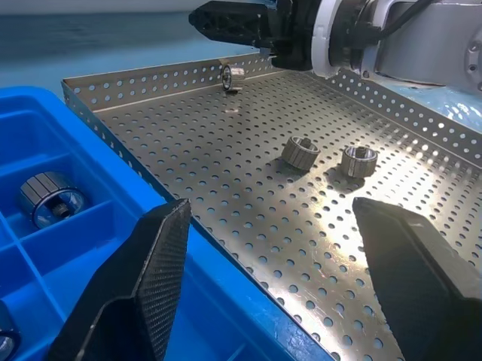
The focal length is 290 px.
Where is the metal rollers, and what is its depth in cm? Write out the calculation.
Location: (300, 152)
Edge pixels: (285, 145), (315, 160)
Size in pixels = sqrt((315 - 285)**2 + (160 - 145)**2) = 34 px
Actual size ~ 3.4 cm
Depth = focal length * actual size / size in pixels = 290 * 3.4 / 34 = 29.0 cm
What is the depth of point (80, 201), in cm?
18.9
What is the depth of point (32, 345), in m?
0.14
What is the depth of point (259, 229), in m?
0.24
